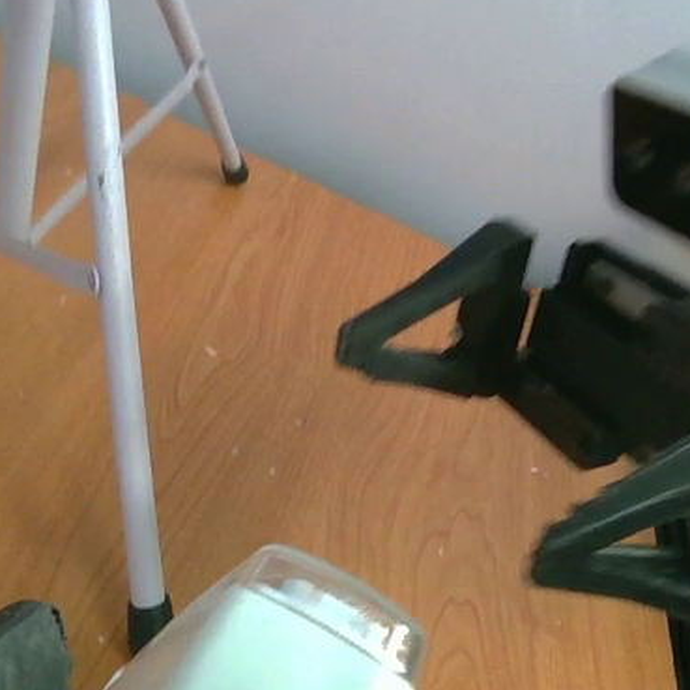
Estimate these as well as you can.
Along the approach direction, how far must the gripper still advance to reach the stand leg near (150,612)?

6.1 inches

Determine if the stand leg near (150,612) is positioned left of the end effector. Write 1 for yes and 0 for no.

1

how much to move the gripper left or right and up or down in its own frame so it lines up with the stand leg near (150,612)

3.7 inches left; 5.3 inches down

